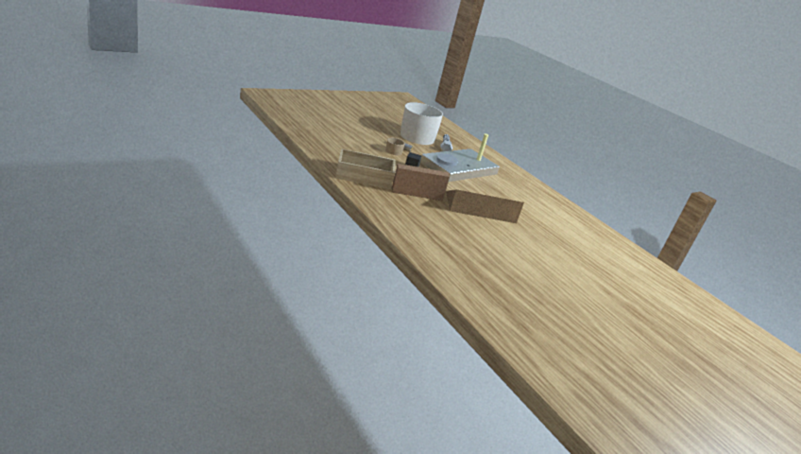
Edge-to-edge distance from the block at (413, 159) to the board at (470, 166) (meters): 0.019
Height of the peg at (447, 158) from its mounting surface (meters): 0.007
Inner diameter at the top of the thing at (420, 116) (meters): 0.088
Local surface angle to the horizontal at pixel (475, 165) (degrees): 2
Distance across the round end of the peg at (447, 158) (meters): 0.047
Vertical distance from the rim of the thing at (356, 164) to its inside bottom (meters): 0.031
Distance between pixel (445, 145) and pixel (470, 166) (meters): 0.113
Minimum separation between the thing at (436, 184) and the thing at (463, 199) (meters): 0.010
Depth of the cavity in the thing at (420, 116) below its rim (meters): 0.063
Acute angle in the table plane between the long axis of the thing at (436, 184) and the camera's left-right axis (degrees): 4
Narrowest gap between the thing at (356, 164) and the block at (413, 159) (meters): 0.056
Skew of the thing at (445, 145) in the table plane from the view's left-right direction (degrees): 86
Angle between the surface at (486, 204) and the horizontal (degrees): 90
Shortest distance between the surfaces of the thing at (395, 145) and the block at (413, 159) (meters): 0.038
